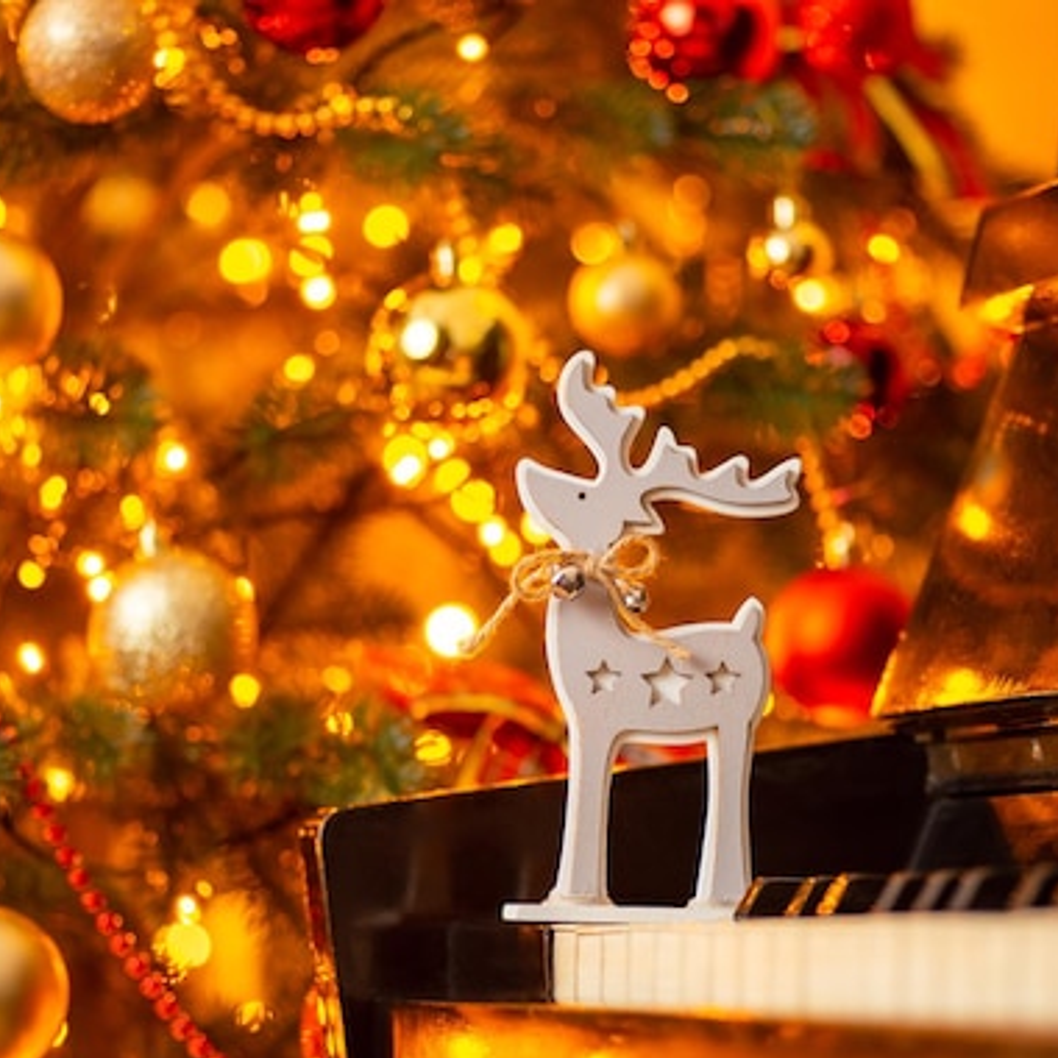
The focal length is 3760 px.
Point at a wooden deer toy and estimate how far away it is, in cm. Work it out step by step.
Position in the image: (638, 658)
Edge pixels: (583, 352), (655, 909)
Size in pixels = √((655 − 583)² + (909 − 352)²) = 562 px
Actual size ≈ 15.4 cm
Depth = focal length × actual size ÷ size in pixels = 3760 × 15.4 ÷ 562 = 103.0 cm
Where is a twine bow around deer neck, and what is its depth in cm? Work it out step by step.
Position in the image: (597, 569)
Edge pixels: (463, 644), (655, 572)
Size in pixels = √((655 − 463)² + (644 − 572)²) = 205 px
Actual size ≈ 5.6 cm
Depth = focal length × actual size ÷ size in pixels = 3760 × 5.6 ÷ 205 = 102.7 cm
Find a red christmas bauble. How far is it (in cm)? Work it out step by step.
Position in the image: (833, 641)
Edge pixels: (811, 716), (858, 569)
Size in pixels = √((858 − 811)² + (716 − 569)²) = 154 px
Actual size ≈ 6.0 cm
Depth = focal length × actual size ÷ size in pixels = 3760 × 6.0 ÷ 154 = 146.5 cm
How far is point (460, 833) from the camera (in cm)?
107.5
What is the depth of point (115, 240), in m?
1.658
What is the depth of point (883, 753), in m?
1.155
